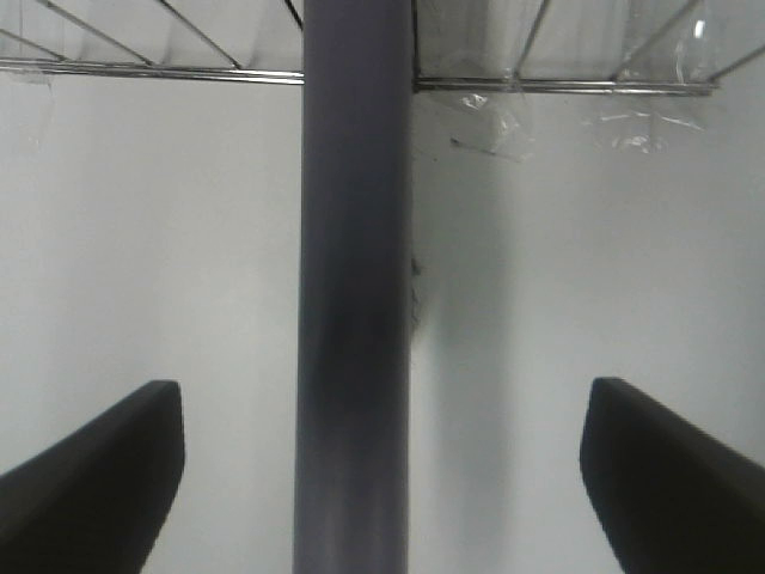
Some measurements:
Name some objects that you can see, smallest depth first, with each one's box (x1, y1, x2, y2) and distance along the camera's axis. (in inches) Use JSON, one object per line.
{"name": "dark grey bar", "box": [611, 0, 702, 80], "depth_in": 9.3}
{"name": "metal wire rack", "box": [0, 0, 765, 97], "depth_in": 10.1}
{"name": "clear tape piece", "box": [0, 0, 63, 157], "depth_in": 10.2}

